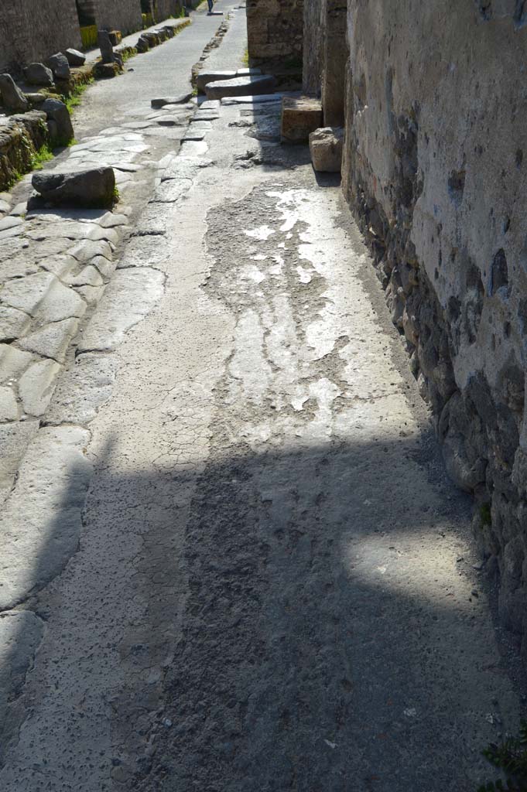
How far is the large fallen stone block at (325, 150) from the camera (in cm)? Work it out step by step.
Edges: (325, 127), (325, 173)
Real span: about 33.7 cm
Apparent span = 173 - 127 = 46 px
Focal length: about 640 px
Distance from the camera = focal length * real span / apparent span = 640 * 33.7 / 46 = 468.9 cm
